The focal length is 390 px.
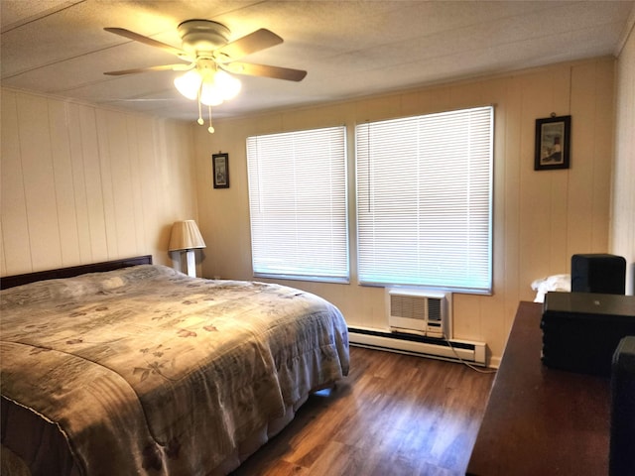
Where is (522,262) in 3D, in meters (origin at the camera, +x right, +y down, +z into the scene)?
(1.59, 0.19, 3.00)

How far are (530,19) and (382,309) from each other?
2.45m

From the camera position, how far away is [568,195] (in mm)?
2809

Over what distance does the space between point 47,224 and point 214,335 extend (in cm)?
208

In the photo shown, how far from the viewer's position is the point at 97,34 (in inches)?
80.7

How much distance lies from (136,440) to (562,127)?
3171 mm

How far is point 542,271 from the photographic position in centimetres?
295

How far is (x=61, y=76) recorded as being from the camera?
269cm

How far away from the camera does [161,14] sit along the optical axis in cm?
186

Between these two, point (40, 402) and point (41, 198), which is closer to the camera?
point (40, 402)

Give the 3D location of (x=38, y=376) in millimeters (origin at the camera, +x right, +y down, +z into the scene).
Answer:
(-1072, 531, 1487)

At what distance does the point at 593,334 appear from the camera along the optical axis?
1.20 m

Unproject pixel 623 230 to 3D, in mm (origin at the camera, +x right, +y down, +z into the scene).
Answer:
(1752, -43, 2219)

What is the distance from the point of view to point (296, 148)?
3.83 meters

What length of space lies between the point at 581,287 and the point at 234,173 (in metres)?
3.34

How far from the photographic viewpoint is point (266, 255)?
4156 millimetres

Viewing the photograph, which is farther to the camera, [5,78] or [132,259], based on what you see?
[132,259]

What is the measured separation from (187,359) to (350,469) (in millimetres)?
1036

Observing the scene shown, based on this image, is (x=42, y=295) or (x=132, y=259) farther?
(x=132, y=259)

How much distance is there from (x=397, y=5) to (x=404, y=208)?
5.94ft

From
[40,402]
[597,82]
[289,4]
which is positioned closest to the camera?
[40,402]

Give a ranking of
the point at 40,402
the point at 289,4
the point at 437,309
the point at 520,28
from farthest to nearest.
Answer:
the point at 437,309
the point at 520,28
the point at 289,4
the point at 40,402

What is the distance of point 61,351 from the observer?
66.3 inches
